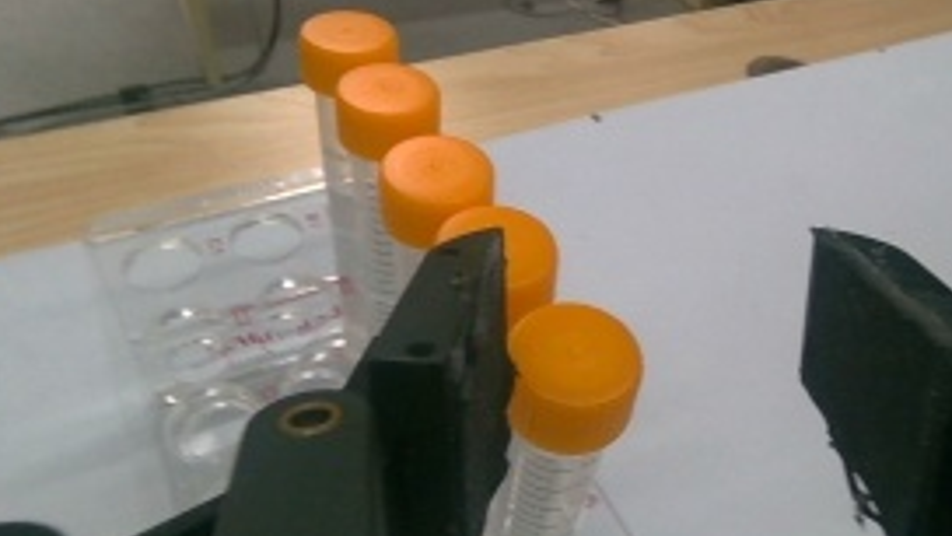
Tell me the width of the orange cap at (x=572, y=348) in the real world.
About 18 millimeters

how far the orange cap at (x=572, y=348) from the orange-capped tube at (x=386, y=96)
About 71 millimeters

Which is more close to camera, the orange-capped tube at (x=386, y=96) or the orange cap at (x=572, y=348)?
The orange cap

